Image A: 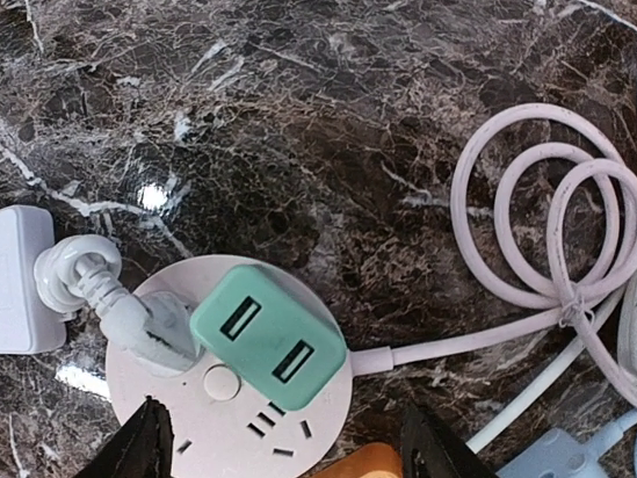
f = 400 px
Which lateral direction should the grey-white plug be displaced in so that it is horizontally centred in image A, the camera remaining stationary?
right

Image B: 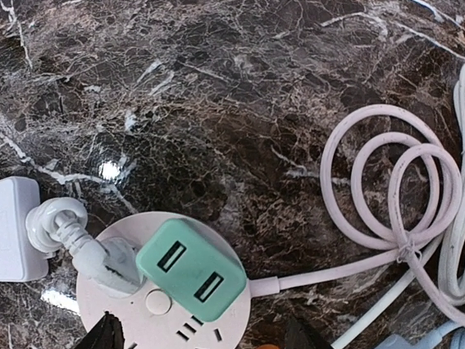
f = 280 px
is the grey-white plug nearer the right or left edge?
left

